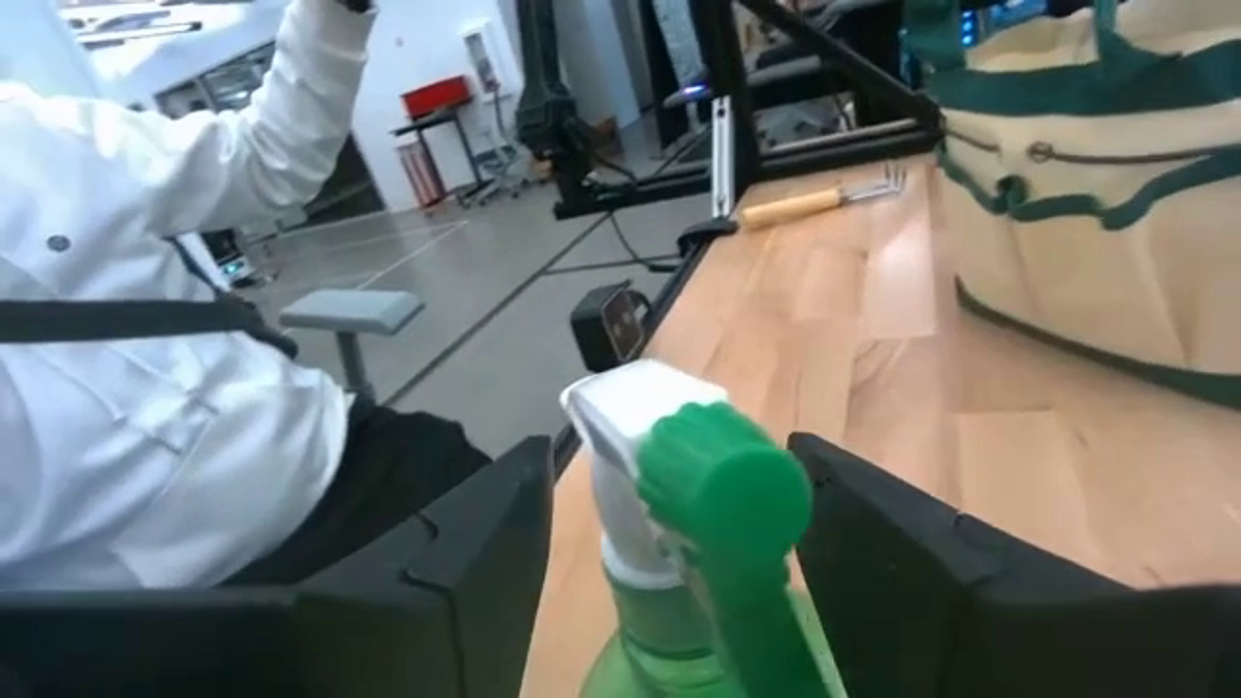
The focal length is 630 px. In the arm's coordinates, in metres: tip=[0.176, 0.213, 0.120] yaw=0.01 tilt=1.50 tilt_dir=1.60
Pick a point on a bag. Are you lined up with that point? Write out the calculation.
Bag: at (1088, 190)
Spot straight below the gripper: below the image
Gap right in the image ~ 0.173 m
Gap up in the image ~ 0.157 m
Image right, in the arm's axes = (cos(yaw), sin(yaw)) = (cos(0.01), sin(0.01)) = (1.000, 0.010)
Image up, in the arm's axes = (-sin(yaw), cos(yaw)) = (-0.010, 1.000)
Move = gap right * image right + gap up * image up = 0.173 * (1.000, 0.010) + 0.157 * (-0.010, 1.000) = (0.171, 0.159) m
New position = tip + move = (0.176, 0.213) + (0.171, 0.159) = (0.347, 0.372) m
Length of the move = sqrt(0.171**2 + 0.159**2) = 0.233 m
Lined up (within 0.02 m)? 0.233 >= 0.02, so no
